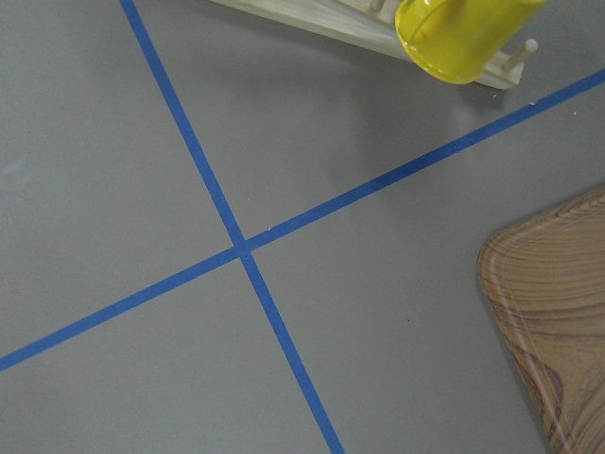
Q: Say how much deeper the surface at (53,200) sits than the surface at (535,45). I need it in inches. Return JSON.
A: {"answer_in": 2.2}
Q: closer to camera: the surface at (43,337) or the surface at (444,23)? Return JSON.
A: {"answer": "surface at (444,23)"}
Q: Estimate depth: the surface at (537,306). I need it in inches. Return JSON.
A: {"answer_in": 13.4}
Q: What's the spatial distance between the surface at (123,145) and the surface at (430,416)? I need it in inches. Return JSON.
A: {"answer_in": 13.1}
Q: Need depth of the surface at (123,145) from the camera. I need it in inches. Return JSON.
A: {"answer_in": 14.1}
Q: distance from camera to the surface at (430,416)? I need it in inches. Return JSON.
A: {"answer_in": 13.9}
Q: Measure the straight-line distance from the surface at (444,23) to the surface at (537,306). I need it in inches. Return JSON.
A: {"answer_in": 8.7}
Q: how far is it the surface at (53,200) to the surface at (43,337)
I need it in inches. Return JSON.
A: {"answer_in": 4.4}
